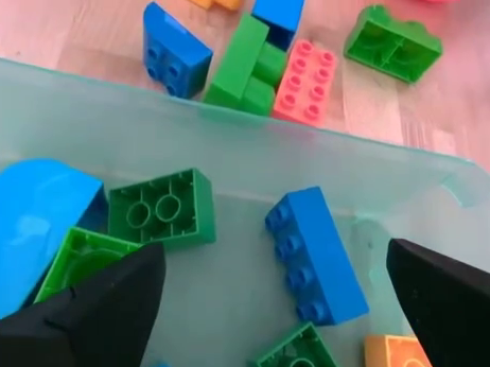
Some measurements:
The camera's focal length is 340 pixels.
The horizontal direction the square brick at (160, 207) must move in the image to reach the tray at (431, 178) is right.
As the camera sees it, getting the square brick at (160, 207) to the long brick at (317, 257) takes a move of 2.9in right, 0.9in down and 0.1in forward.
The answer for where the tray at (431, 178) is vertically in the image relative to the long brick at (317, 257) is up.
